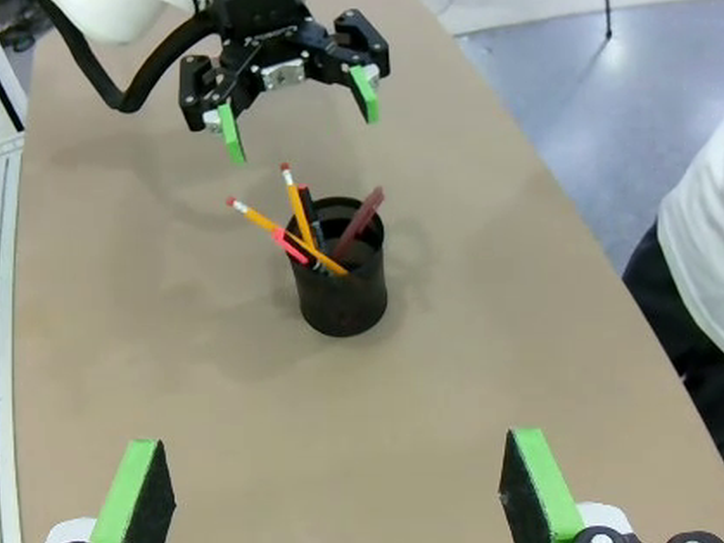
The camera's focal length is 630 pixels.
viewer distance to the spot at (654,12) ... 2419 mm
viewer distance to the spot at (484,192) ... 652 mm
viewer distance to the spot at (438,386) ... 533 mm
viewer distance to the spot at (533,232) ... 619 mm
